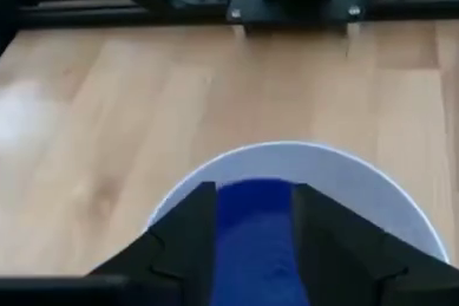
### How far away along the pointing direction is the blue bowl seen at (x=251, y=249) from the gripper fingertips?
88 mm.

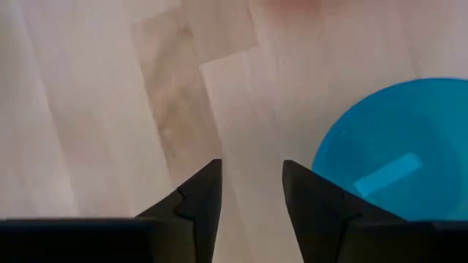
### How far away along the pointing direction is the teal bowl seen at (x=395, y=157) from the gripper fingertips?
33 mm.

